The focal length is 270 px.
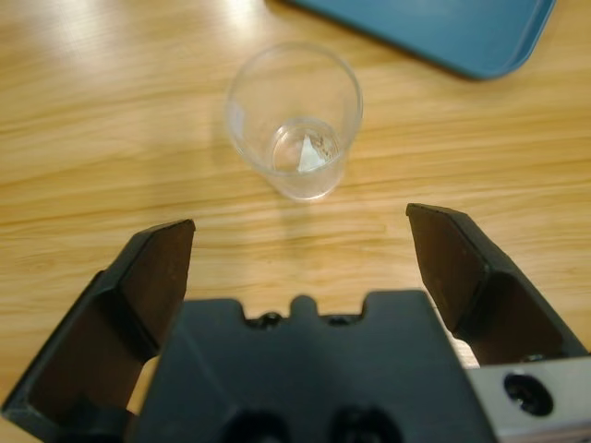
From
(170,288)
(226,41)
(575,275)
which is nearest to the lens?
(170,288)

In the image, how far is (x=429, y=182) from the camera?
215mm

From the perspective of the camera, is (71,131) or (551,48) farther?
(71,131)

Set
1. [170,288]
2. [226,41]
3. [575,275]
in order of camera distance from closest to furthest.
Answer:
[170,288] → [575,275] → [226,41]

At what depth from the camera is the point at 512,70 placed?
0.661 ft

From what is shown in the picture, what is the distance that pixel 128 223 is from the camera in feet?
0.800

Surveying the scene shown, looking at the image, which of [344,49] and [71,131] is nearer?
[344,49]

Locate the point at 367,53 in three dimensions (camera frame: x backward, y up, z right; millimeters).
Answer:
(-226, 154, 55)

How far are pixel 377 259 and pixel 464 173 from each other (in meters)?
0.095

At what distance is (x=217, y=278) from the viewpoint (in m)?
0.233

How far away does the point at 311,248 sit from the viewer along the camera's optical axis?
22.4cm

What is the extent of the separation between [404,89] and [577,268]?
18.9cm

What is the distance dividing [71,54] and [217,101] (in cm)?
16.4

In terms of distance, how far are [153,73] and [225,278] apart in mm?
197

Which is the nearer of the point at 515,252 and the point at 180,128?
the point at 515,252

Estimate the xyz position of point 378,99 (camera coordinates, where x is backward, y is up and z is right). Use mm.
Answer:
(-223, 114, 62)

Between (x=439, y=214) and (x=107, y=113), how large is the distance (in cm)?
29.5

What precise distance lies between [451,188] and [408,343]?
200mm

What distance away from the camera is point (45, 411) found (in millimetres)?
51

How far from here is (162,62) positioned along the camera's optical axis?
24.7 centimetres

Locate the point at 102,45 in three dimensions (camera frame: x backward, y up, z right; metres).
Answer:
(-0.255, 0.185, -0.190)

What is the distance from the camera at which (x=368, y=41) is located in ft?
0.743

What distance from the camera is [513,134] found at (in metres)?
0.209
